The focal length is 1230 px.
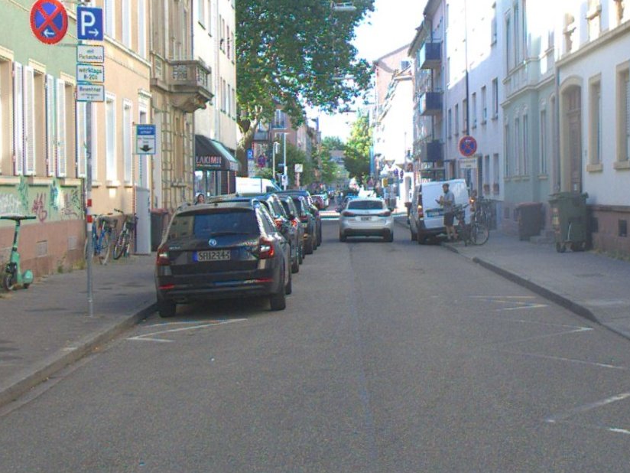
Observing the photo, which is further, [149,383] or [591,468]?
[149,383]

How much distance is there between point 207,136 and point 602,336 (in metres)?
38.6

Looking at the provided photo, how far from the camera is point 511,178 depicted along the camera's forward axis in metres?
43.3

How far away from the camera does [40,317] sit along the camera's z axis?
16404 mm

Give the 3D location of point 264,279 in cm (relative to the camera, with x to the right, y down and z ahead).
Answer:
(-65, 54, 1625)

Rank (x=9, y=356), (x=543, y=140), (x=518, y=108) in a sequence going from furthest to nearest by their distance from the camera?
1. (x=518, y=108)
2. (x=543, y=140)
3. (x=9, y=356)

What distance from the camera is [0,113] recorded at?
826 inches

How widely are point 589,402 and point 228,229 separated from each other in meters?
7.70

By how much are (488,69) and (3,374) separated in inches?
1575

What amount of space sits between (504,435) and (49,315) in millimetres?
9686

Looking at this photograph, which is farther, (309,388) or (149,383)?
(149,383)

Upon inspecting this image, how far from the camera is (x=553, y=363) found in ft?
37.2

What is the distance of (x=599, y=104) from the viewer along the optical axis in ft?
95.0

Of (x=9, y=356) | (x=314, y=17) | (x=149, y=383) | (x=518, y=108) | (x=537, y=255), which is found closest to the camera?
(x=149, y=383)

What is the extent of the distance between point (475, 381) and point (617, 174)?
56.4 feet

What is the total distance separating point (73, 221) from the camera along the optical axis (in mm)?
26133

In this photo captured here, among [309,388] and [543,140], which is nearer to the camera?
[309,388]

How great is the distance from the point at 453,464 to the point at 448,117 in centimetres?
6121

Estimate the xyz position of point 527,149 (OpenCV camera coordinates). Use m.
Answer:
(6.74, -2.62, 38.68)

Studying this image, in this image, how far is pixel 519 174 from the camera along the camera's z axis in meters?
40.5

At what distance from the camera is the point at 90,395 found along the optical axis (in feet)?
34.4

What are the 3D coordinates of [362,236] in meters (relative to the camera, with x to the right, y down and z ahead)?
(1.57, 0.01, 40.87)

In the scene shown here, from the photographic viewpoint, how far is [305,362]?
11.7 m
